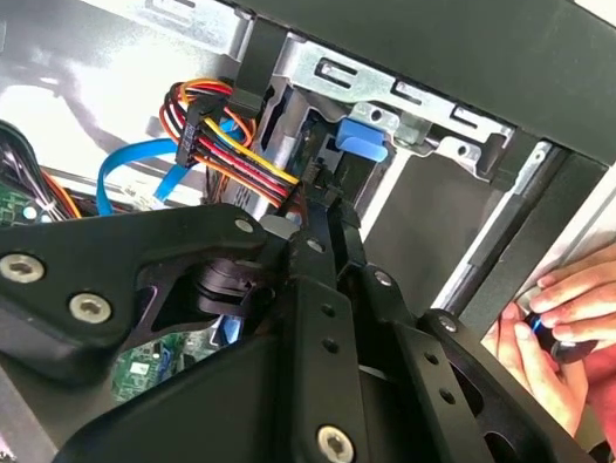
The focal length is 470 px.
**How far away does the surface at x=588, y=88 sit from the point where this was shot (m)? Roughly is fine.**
0.15 metres.

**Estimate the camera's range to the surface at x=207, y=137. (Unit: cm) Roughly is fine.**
16 centimetres.

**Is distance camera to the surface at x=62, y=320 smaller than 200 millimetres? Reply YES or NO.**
YES.

